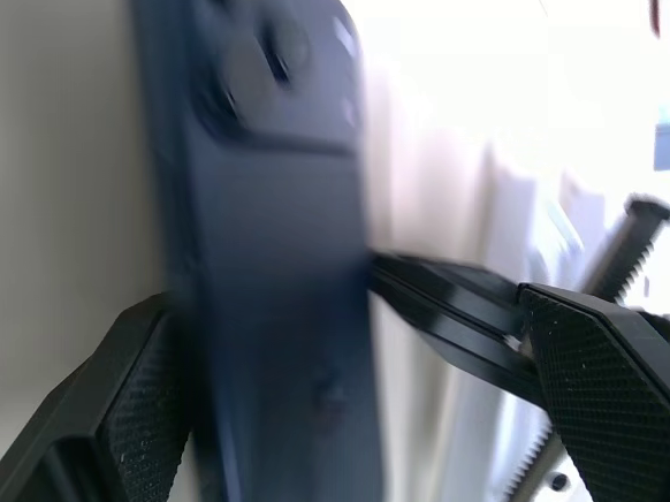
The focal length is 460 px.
I'd like the distance from the camera to pixel 439,118.
(A) 110 millimeters
(B) 180 millimeters

B

Would pixel 195,4 be more than 93 millimeters from the camera in this shot?
(A) No
(B) Yes

A

What distance separates pixel 33,179 from the camera?
(A) 77 millimeters
(B) 161 millimeters
(C) 339 millimeters
(D) 714 millimeters

A

How far is it from pixel 166,107 over to pixel 33,179?
(A) 27 millimeters
(B) 12 millimeters

A

Could you figure out which of pixel 166,107 and pixel 335,122 is farther away?
(A) pixel 166,107
(B) pixel 335,122

B

